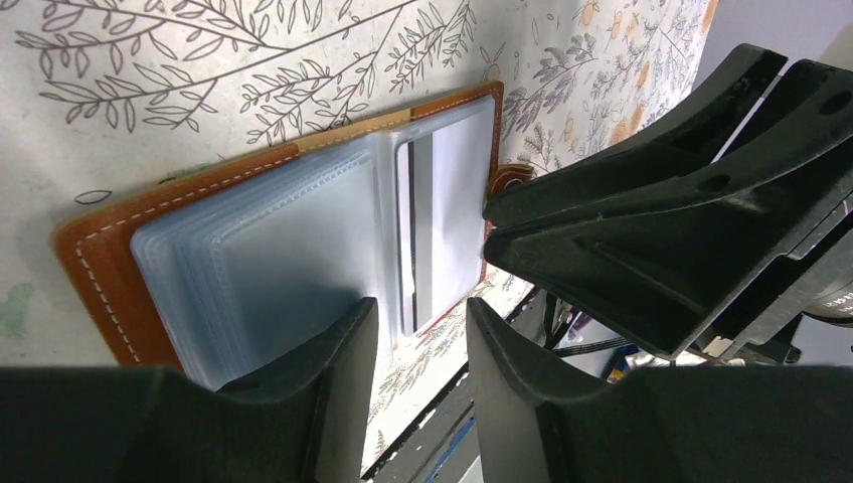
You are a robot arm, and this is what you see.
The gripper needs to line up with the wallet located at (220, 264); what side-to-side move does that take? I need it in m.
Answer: left by 0.045
